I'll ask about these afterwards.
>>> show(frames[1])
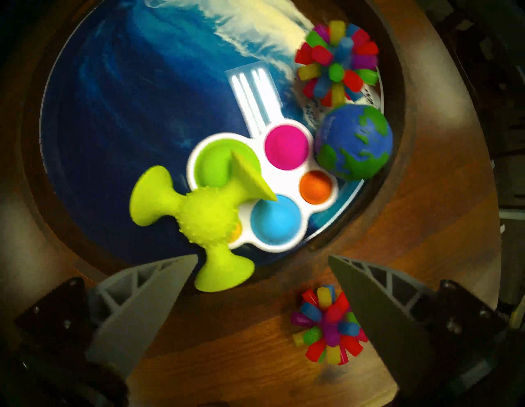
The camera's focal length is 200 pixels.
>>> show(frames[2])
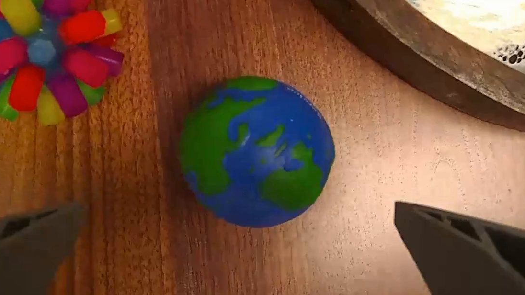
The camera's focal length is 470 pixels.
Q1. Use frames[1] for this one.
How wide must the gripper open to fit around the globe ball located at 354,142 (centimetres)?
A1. 6.0

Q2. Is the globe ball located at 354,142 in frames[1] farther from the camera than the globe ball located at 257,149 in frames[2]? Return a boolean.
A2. false

